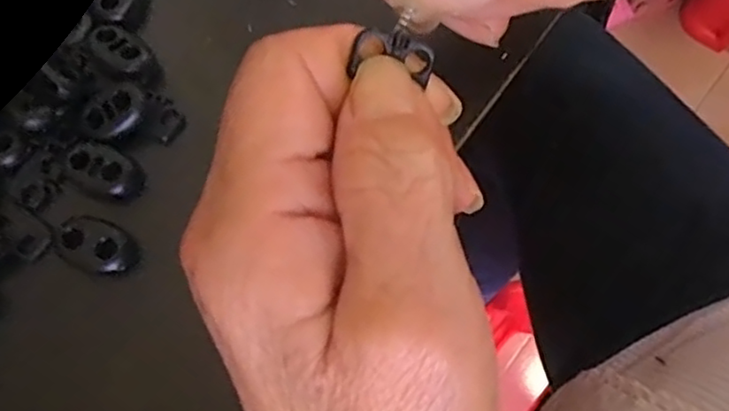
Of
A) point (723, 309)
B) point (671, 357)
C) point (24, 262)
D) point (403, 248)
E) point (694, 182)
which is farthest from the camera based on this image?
point (694, 182)

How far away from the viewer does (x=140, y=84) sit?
0.195 metres

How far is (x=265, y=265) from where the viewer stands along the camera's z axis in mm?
112

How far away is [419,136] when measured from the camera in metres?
0.119

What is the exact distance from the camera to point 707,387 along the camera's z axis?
0.853 feet

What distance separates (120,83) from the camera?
0.192 metres

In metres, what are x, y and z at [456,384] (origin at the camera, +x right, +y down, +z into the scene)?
(0.016, 0.030, 0.109)

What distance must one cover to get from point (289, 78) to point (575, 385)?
0.258m

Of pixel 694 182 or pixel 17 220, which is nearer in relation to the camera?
pixel 17 220

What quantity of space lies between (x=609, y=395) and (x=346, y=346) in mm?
220

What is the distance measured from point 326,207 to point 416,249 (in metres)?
0.021

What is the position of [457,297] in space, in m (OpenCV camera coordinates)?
(0.016, 0.016, 0.110)

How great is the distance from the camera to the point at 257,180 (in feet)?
0.381

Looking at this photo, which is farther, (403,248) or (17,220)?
(17,220)

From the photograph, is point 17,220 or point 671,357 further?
point 671,357

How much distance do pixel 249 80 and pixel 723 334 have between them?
10.36 inches

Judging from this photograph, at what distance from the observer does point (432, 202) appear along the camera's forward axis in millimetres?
114

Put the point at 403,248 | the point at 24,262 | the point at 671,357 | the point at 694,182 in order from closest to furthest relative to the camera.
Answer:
the point at 403,248 → the point at 24,262 → the point at 671,357 → the point at 694,182

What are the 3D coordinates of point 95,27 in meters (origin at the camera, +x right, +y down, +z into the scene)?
(-0.083, -0.055, 0.200)

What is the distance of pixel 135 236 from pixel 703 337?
0.826 ft

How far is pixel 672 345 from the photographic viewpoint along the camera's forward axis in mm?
295

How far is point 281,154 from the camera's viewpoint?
4.63 inches
